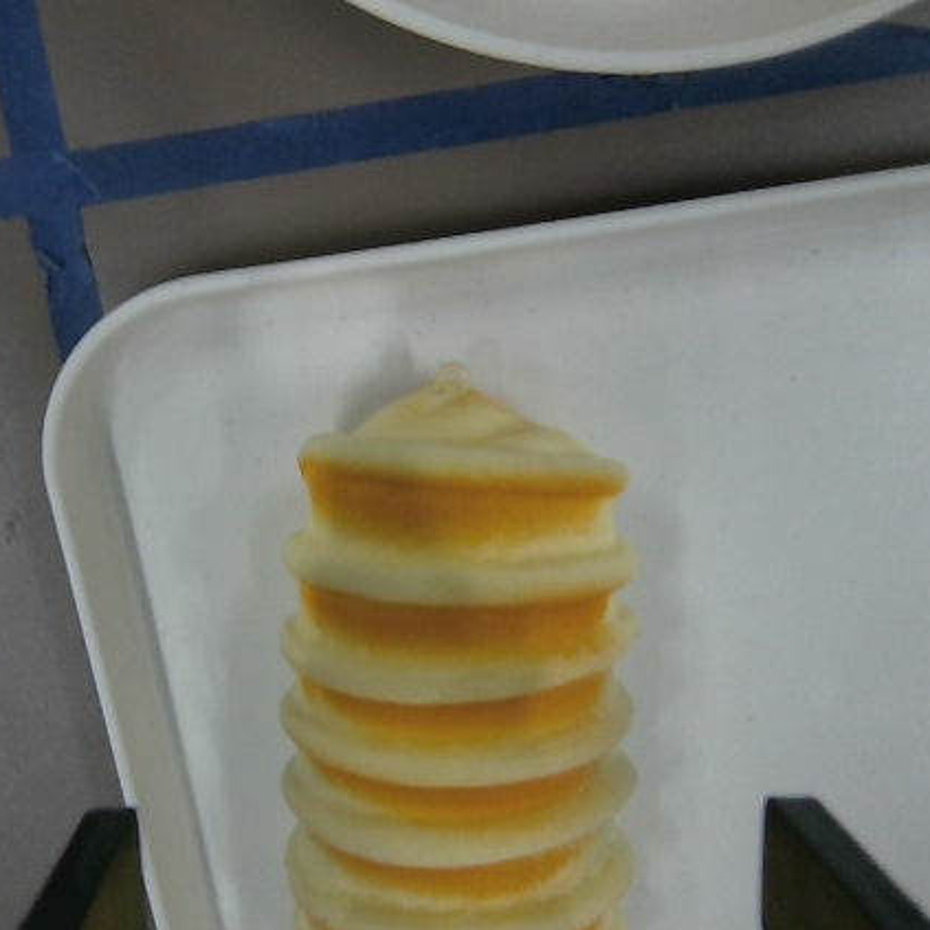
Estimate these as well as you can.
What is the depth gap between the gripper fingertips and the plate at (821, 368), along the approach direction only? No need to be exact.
Approximately 2 inches

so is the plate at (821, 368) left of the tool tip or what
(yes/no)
No

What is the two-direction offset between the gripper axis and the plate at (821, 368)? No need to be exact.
3 inches right; 3 inches up

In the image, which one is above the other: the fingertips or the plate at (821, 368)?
The plate at (821, 368)

